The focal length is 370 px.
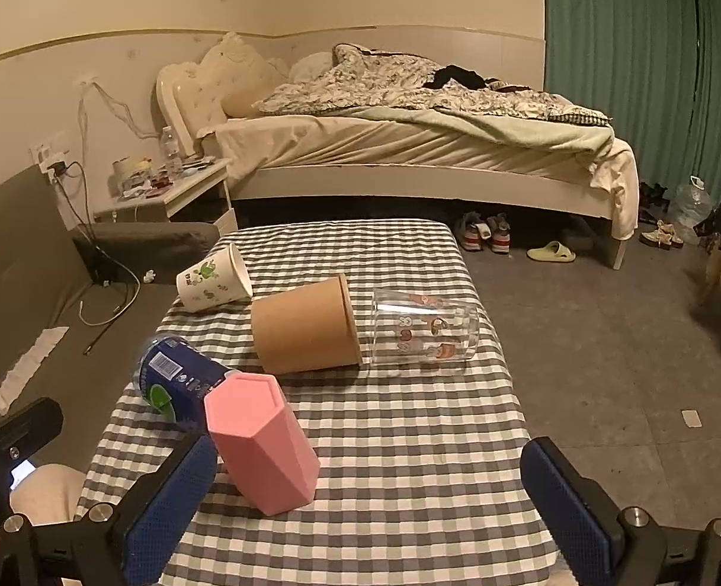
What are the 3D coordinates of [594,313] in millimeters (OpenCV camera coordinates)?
(884, 56, 1182)

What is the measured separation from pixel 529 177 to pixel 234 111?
1414 millimetres

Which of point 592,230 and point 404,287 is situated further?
point 592,230

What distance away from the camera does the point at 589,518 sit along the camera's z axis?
5.9 centimetres

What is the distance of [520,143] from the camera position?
4.042 ft

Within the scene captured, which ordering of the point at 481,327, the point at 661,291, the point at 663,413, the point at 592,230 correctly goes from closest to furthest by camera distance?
1. the point at 481,327
2. the point at 663,413
3. the point at 661,291
4. the point at 592,230

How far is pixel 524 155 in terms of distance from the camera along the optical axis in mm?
1279

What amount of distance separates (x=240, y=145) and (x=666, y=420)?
74.82 inches

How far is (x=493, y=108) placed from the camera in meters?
1.277

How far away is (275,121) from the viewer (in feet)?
4.710

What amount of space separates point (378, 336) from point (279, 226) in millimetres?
393

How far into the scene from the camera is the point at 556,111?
1203 millimetres

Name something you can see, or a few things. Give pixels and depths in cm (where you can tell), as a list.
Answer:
- brown paper cup [305,327]: 30.0 cm
- pink hexagonal cup [261,446]: 18.6 cm
- clear printed plastic cup [424,327]
- blue-labelled plastic cup [178,375]: 25.8 cm
- checked table [400,526]: 21.3 cm

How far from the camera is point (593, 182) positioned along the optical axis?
1.235 meters

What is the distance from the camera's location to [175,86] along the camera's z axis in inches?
51.59

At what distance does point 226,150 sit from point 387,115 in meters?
0.712

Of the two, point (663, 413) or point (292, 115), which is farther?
point (292, 115)

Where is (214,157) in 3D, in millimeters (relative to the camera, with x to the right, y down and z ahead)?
(-594, -563, 1347)
